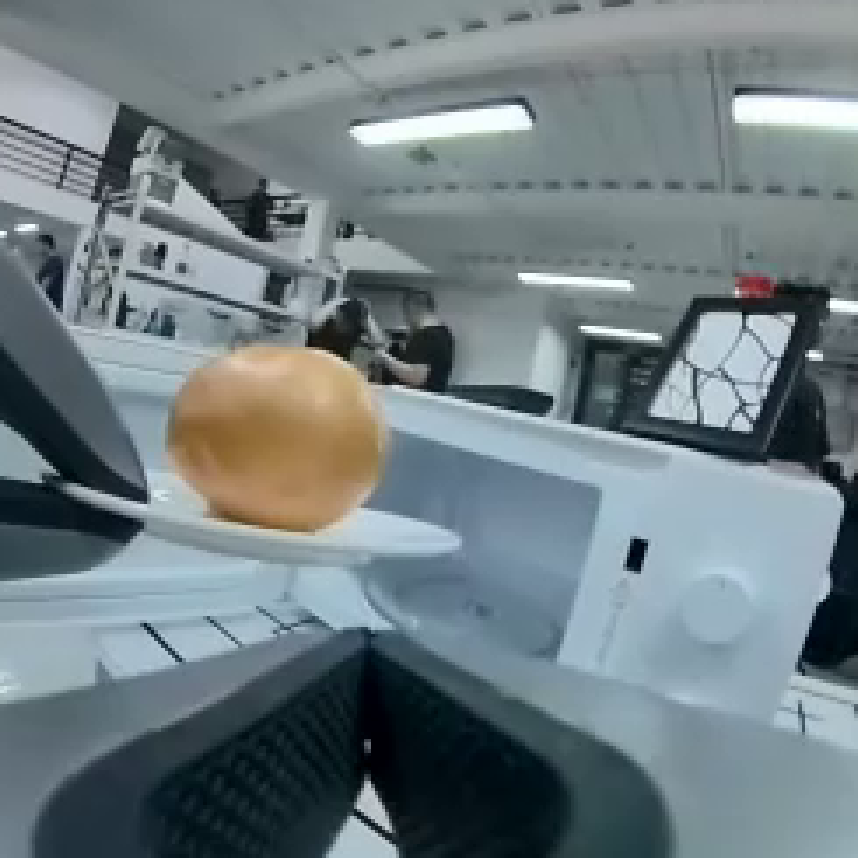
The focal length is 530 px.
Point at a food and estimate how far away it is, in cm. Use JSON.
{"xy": [274, 432], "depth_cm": 14.8}
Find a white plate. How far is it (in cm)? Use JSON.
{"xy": [173, 513], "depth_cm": 14.3}
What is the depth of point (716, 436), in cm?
31.4
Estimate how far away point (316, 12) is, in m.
2.411
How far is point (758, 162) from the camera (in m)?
2.790
